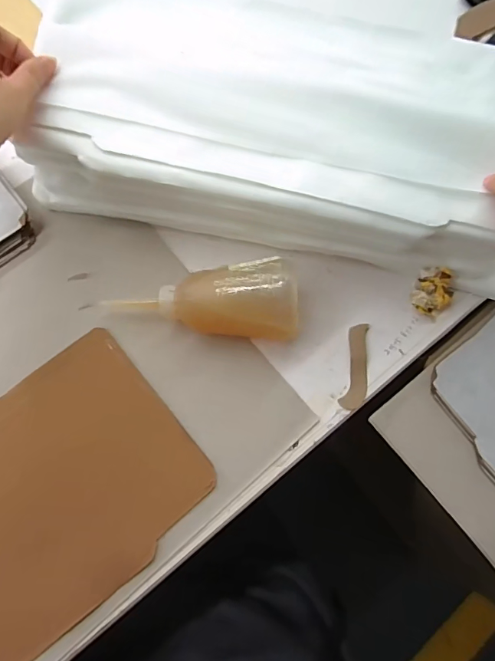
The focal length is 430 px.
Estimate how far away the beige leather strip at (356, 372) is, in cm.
39.2
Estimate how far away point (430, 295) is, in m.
0.379
